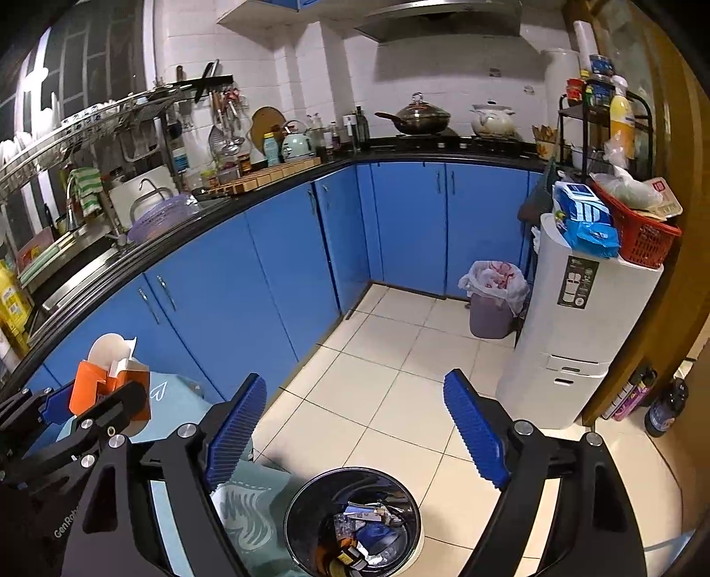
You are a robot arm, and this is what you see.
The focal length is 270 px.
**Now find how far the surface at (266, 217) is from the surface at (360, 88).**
Around 126.8 centimetres, point to point.

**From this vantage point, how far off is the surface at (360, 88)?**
Approximately 137.5 centimetres.

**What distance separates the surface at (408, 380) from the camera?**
Estimated at 105.4 centimetres.

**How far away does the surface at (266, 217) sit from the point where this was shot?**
It's about 83.6 centimetres away.

